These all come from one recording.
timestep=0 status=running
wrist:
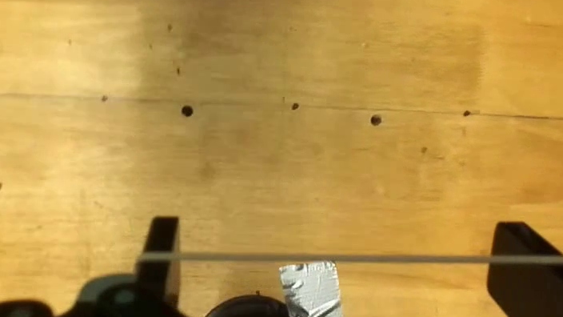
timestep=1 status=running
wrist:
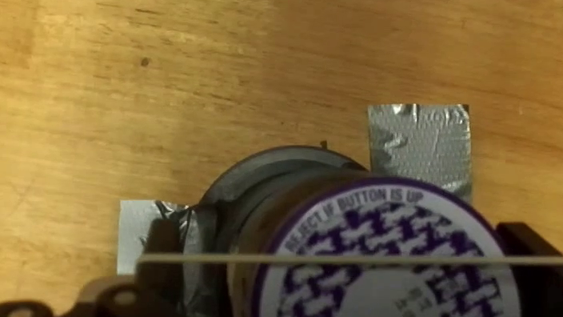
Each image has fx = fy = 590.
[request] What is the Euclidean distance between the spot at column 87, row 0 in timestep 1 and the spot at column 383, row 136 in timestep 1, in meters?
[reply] around 0.153 m
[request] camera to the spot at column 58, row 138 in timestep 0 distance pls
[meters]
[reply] around 0.469 m
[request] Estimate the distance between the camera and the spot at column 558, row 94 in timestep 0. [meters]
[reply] around 0.523 m
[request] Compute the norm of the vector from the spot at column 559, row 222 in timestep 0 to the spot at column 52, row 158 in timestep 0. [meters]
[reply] around 0.437 m
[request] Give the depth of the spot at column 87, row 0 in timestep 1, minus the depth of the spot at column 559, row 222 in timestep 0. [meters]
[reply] -0.266 m
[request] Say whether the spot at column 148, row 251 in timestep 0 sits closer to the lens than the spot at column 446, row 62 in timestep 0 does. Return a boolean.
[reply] true
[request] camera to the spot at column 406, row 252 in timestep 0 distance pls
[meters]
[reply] around 0.518 m
